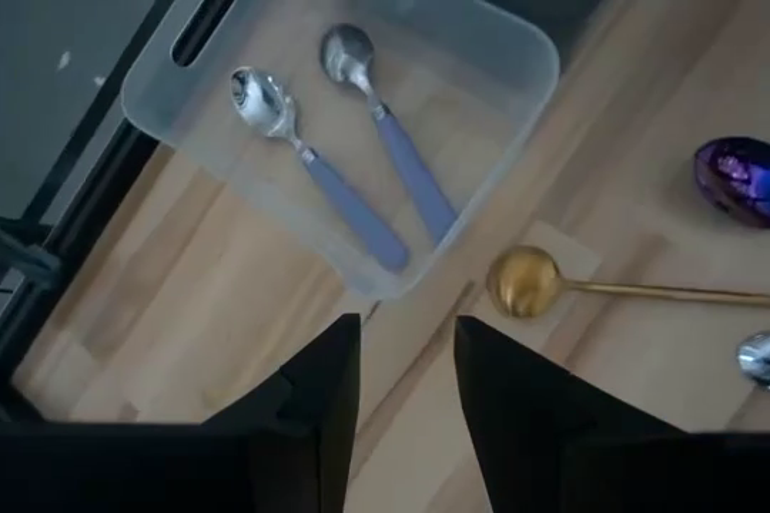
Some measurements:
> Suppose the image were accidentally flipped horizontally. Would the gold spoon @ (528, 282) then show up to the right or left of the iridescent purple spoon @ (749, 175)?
Right
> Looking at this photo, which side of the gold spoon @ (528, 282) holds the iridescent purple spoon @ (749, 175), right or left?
Right
